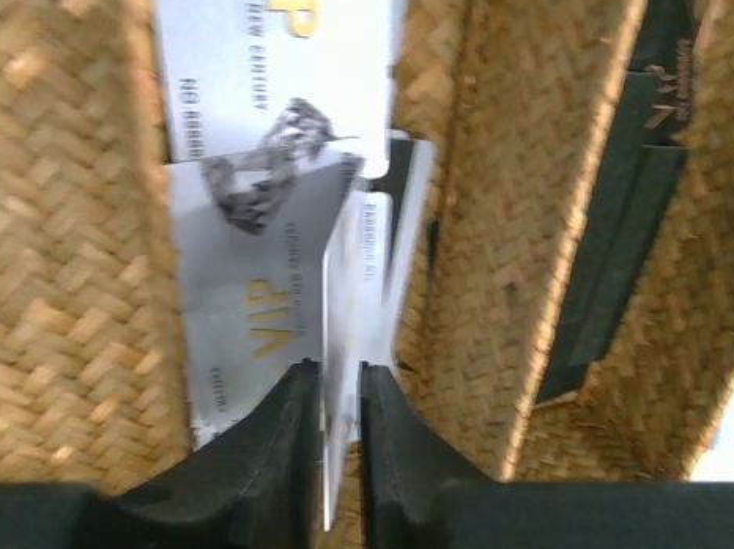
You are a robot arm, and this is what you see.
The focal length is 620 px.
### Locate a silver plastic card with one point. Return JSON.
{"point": [369, 249]}

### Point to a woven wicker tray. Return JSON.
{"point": [2, 228]}

